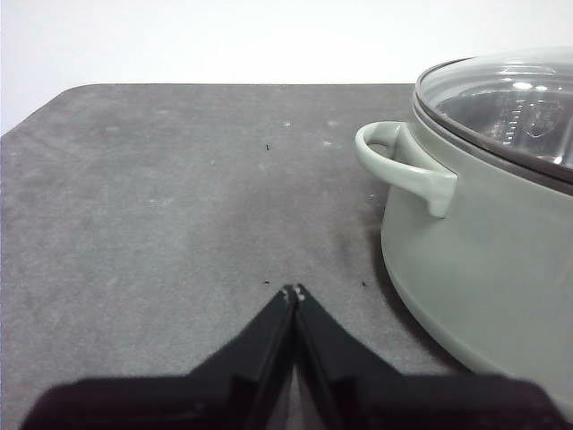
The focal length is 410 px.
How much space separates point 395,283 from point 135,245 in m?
0.212

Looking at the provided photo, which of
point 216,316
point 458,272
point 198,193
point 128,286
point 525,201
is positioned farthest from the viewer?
point 198,193

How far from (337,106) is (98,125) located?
0.348 meters

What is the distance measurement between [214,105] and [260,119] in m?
0.095

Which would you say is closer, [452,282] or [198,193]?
[452,282]

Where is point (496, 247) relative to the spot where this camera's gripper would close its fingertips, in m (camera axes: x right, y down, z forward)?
(0.093, -0.012, 0.055)

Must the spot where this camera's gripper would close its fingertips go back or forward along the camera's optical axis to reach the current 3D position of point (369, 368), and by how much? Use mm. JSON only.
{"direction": "back", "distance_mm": 52}

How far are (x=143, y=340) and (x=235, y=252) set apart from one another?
0.101 m

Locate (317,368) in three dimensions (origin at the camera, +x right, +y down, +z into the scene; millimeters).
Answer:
(5, 31, 83)

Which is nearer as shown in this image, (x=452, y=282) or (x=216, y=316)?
(x=452, y=282)

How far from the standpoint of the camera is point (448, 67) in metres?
0.292

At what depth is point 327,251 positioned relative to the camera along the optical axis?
0.337 m

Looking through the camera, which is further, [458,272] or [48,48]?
[48,48]

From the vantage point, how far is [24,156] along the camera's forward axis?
1.554 feet

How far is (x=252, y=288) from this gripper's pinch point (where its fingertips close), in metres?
0.172

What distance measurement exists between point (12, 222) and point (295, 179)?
268 mm

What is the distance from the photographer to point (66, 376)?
0.237 meters

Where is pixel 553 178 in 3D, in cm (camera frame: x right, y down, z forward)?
(10.2, -1.4, 15.9)

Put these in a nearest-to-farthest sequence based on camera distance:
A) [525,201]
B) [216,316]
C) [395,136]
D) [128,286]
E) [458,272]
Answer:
1. [525,201]
2. [458,272]
3. [395,136]
4. [216,316]
5. [128,286]

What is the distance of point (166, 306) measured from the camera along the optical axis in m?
0.284

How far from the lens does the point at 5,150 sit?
0.484 m

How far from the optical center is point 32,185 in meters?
0.418

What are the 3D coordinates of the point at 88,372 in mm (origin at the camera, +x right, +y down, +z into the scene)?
(-121, 92, 240)

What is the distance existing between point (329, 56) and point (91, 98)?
16.05 inches

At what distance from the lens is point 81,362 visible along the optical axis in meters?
0.246

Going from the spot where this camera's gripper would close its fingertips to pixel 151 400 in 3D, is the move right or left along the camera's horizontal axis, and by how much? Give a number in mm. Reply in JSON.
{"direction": "left", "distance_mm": 18}

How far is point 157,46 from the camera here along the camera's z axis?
27.35 inches
